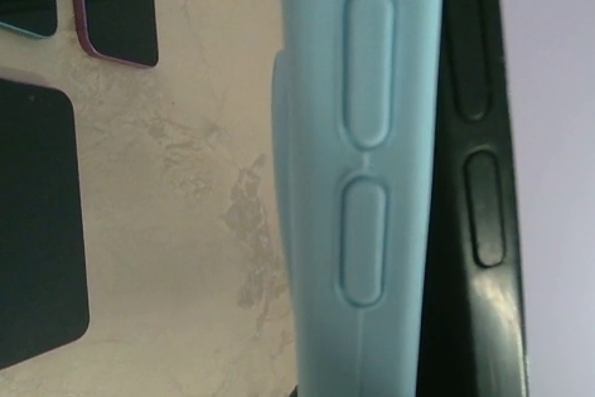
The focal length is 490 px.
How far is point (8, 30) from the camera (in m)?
0.258
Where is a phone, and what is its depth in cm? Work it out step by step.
Position in the image: (5, 130)
Edges: (3, 80), (26, 359)
Size in the image = √((26 − 3)² + (359 − 80)²) = 280 px
Physical size ≈ 14.4 cm
Distance = focal length × physical size ÷ size in the image = 490 × 14.4 ÷ 280 = 25.2 cm
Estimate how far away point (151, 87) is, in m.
0.373
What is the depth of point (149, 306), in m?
0.365
